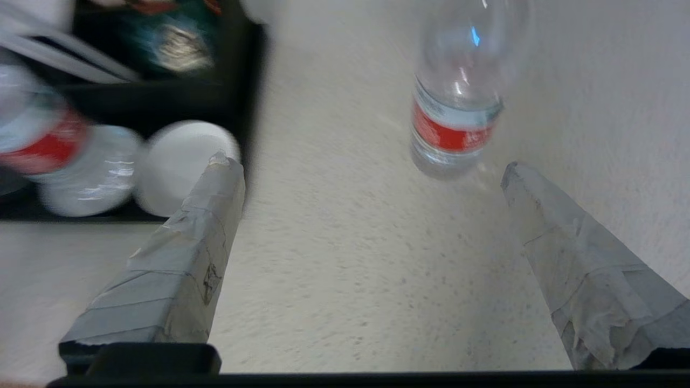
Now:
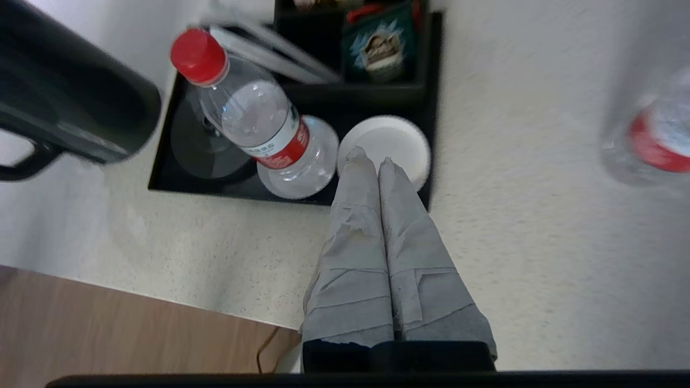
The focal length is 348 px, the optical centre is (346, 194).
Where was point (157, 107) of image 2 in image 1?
out of view
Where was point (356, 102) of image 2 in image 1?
[164, 108]
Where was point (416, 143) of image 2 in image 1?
[228, 148]
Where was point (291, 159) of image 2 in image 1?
[68, 166]
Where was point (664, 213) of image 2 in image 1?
[473, 207]
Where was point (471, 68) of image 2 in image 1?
[293, 75]
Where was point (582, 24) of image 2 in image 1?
[395, 34]
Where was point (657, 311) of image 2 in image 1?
[471, 311]
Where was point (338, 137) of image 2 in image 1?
[149, 147]
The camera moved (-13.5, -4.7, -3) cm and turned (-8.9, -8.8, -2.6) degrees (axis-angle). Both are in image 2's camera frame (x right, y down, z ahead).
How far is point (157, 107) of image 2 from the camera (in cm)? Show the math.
Match in image 1: out of view, so can't triangulate
Depth ≈ 47.2 cm
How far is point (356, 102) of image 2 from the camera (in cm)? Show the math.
Match in image 1: (164, 108)
Lens distortion: small
With the camera's turn undone = (164, 108) rotated by (8.9, 8.8, 2.6) degrees = (225, 49)
Shift in x = 225 - 356 = -131 px
Pixels from centre = 225 - 346 = -121 px
Depth = (focal length · move right - pixels from centre · move ahead) / shift = (348 · (-13.5) - (-121) · (-3)) / (-131) = (-4698 - 363) / (-131) = -5061 / (-131) = 38.6 cm
